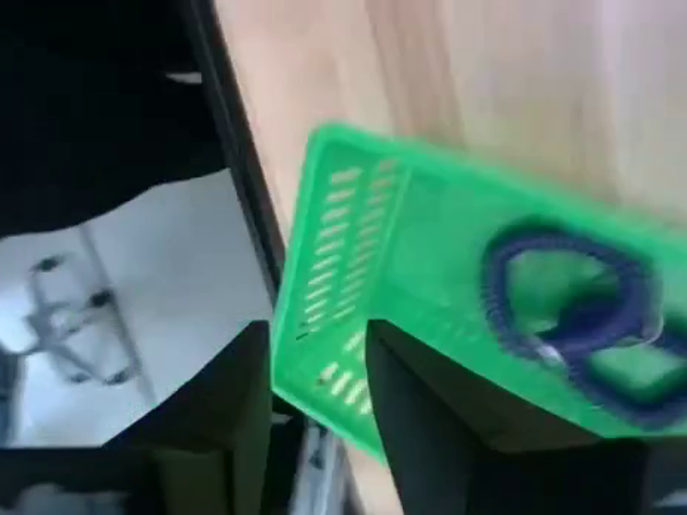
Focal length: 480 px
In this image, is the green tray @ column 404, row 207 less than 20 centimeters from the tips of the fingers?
yep
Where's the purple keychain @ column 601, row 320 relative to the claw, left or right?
right
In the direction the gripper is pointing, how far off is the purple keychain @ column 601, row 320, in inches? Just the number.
1.5
